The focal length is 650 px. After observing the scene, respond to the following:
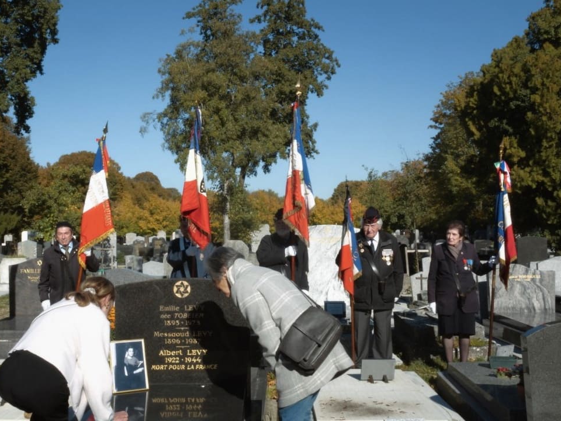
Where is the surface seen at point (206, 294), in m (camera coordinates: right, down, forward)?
(-0.72, 0.82, 6.31)

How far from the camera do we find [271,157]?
34.1m

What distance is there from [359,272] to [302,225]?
3.56ft

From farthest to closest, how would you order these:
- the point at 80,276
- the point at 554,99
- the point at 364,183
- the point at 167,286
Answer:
the point at 364,183, the point at 554,99, the point at 80,276, the point at 167,286

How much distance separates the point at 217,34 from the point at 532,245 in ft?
68.9

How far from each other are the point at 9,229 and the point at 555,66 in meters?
35.0

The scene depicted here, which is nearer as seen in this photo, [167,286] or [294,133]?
[167,286]

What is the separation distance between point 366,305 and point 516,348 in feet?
9.31

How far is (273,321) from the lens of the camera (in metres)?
4.09

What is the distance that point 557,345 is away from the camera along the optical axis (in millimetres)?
5623

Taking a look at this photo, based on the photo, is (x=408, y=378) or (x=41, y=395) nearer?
(x=41, y=395)

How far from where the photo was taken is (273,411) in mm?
6329

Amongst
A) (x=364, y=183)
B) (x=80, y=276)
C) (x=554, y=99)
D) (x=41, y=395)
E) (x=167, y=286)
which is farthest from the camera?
(x=364, y=183)

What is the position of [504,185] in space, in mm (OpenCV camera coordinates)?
(2910, -332, 8610)

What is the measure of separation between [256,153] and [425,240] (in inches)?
898

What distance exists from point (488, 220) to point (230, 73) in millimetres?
18620

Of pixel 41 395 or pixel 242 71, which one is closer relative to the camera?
pixel 41 395

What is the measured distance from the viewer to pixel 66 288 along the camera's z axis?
8249mm

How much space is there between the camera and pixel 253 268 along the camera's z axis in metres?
4.20

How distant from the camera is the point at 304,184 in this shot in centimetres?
883

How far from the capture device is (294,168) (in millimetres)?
8694

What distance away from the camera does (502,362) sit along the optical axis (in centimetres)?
690

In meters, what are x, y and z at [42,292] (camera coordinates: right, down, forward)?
(-3.05, 1.06, 8.18)
